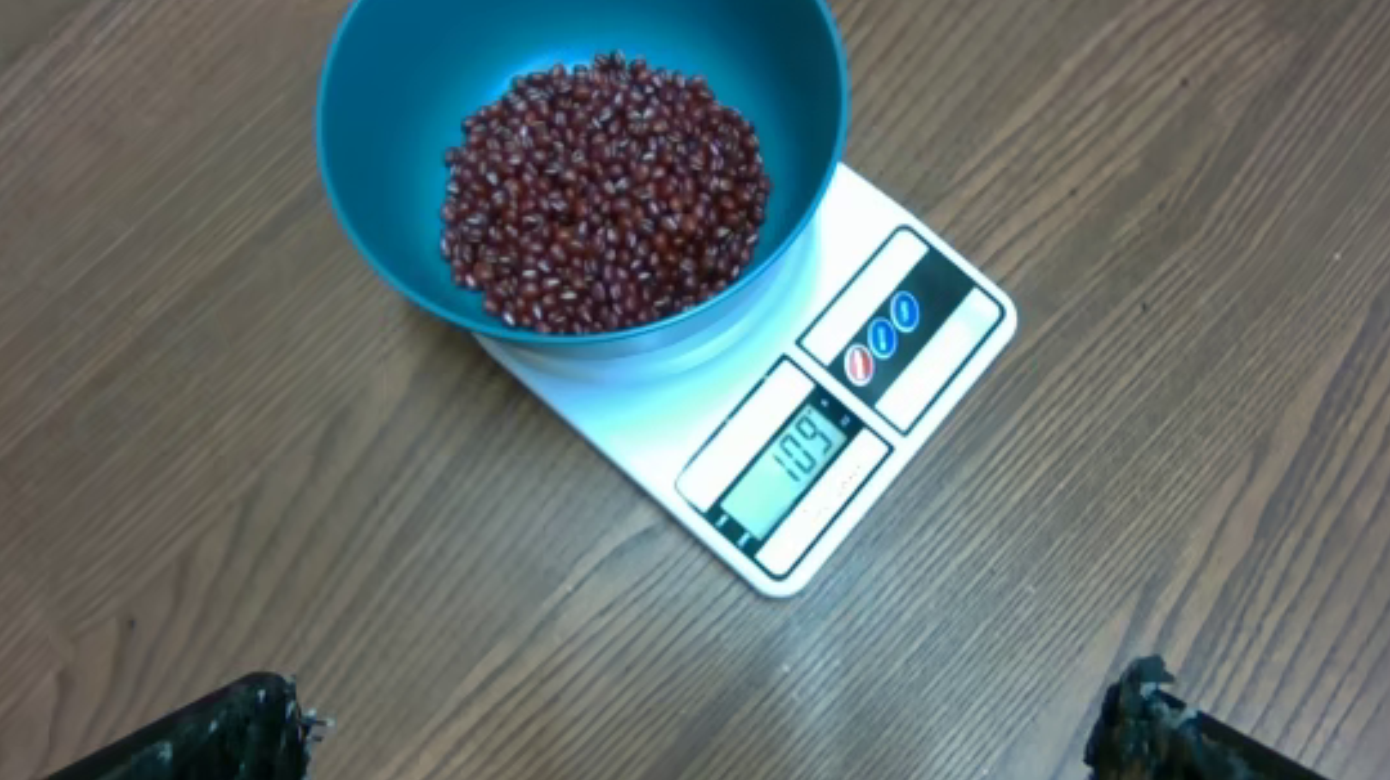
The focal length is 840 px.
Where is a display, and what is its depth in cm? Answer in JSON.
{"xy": [791, 464], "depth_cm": 31.4}
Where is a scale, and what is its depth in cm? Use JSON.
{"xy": [768, 420], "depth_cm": 31.6}
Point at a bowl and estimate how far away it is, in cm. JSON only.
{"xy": [454, 27], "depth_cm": 30.2}
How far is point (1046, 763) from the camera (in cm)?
30.1
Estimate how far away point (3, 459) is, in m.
0.344
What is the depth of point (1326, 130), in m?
0.361
